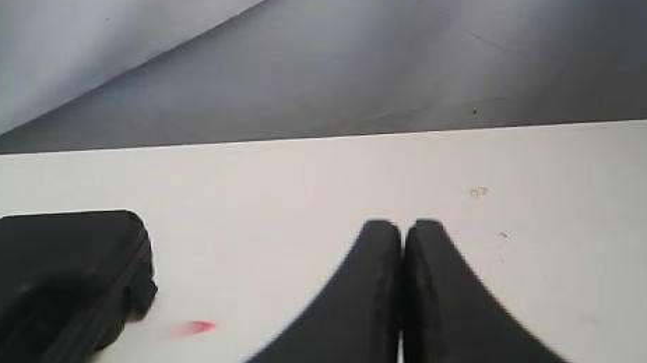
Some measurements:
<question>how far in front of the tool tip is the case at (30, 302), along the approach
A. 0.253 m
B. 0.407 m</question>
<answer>A</answer>
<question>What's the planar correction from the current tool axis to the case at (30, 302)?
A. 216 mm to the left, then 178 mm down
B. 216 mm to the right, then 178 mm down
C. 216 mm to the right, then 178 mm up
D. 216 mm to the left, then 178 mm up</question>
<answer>A</answer>
